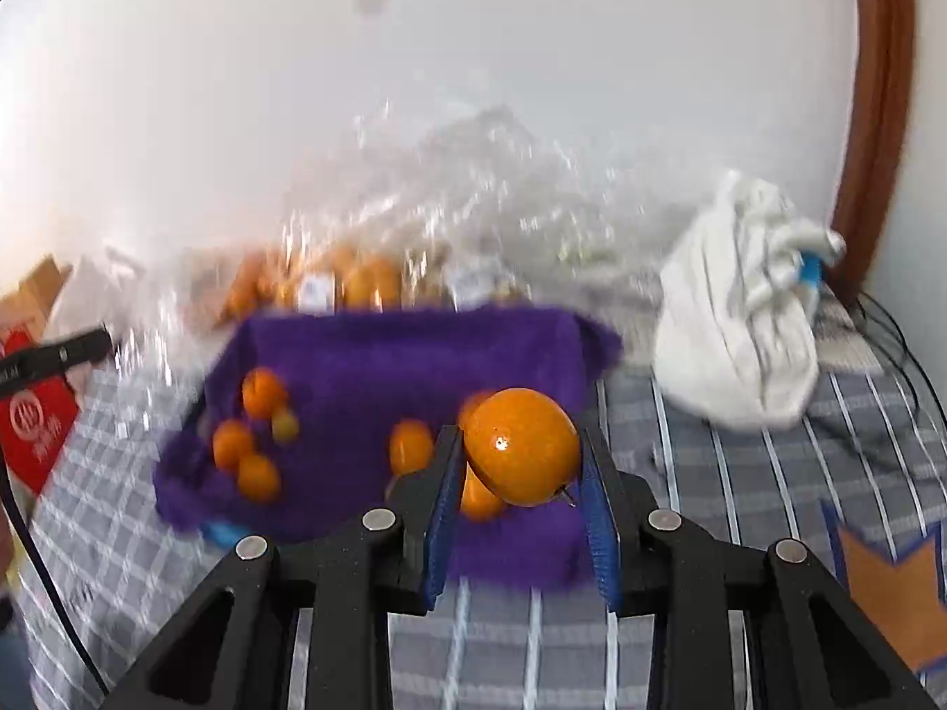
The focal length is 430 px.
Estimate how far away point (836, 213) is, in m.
0.430
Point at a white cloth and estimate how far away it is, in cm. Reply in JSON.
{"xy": [734, 335], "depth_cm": 25.8}
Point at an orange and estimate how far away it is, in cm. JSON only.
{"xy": [522, 442], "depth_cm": 10.3}
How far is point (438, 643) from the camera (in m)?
0.190
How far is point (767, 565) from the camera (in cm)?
6.1
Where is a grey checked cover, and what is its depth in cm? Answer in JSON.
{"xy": [503, 673], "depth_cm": 17.5}
